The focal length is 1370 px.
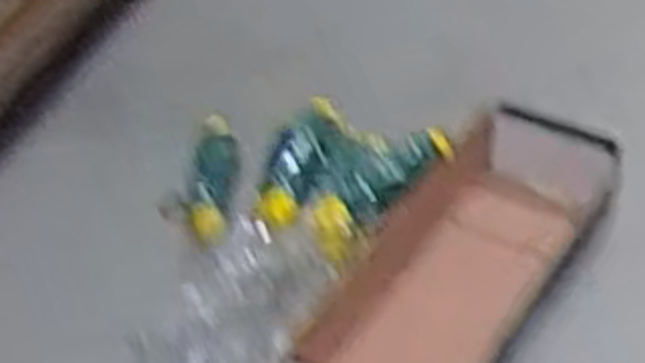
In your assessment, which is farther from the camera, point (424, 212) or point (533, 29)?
point (533, 29)

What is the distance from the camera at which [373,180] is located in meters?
1.053

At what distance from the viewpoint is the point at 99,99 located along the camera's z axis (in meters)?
1.256

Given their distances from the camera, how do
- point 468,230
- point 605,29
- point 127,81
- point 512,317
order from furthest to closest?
1. point 605,29
2. point 127,81
3. point 468,230
4. point 512,317

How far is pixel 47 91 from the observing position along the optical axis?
1.314 m

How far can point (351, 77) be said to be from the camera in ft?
5.369

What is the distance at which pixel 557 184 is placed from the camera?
3.529 ft

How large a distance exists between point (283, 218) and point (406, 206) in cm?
9.5

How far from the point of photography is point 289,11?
64.17 inches

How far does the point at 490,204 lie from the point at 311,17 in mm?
602

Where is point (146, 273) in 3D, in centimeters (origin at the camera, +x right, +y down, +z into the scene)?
(-13.0, 6.8, 102.4)

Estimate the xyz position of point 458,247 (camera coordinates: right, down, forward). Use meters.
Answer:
(0.102, 0.049, 1.026)

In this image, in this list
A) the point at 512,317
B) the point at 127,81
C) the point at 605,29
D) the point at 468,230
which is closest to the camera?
the point at 512,317

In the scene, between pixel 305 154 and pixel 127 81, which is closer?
pixel 305 154

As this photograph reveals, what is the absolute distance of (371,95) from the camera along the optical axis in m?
1.647

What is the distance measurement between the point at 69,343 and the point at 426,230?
0.279 meters

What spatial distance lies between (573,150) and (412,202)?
0.447 ft

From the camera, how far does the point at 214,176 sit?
1.109 meters

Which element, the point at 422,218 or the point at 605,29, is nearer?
the point at 422,218

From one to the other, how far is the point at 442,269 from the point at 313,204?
0.369ft

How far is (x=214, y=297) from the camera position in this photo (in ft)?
3.221

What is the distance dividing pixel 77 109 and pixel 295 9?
0.442m

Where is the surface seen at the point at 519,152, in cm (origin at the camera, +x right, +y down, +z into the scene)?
(15.4, -2.3, 107.0)
